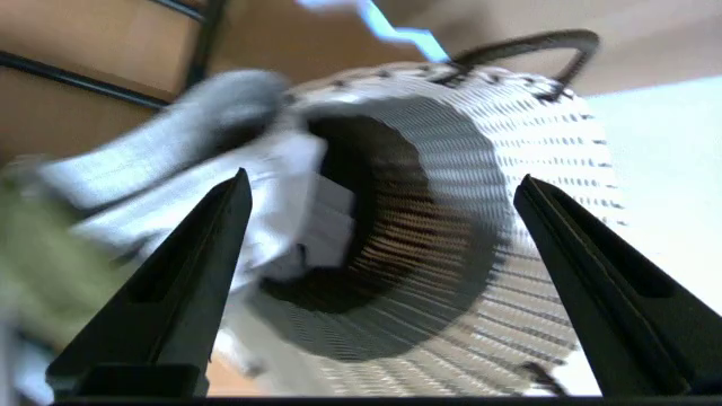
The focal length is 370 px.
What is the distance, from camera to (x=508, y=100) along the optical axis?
0.438m

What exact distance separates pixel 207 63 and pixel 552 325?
2.121 ft

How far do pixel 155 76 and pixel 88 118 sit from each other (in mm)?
113

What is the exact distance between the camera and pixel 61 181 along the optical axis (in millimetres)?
162

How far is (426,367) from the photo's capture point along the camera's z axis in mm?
438

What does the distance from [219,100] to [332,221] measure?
550 mm

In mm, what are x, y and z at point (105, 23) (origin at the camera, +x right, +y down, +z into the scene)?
(-357, -256, 518)

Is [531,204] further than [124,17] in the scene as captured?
No

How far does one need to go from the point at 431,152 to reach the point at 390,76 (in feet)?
1.243

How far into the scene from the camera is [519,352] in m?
0.435

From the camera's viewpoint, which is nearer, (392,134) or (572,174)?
(572,174)

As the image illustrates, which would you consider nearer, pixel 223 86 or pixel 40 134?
pixel 223 86

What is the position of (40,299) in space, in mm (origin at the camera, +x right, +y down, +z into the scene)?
(-140, 42, 161)

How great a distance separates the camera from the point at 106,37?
1.716 feet

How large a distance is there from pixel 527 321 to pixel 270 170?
423mm

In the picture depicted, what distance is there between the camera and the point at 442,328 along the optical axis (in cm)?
51.6

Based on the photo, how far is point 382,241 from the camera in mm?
789

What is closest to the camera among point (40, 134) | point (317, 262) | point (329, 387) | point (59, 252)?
point (59, 252)

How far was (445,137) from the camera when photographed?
0.584m

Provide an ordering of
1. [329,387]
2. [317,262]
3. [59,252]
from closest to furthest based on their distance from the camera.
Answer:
1. [59,252]
2. [329,387]
3. [317,262]

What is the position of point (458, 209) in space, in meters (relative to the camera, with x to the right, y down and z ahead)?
(0.184, 0.011, 0.672)

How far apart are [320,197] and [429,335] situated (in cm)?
32.9

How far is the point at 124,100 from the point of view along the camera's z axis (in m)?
0.547
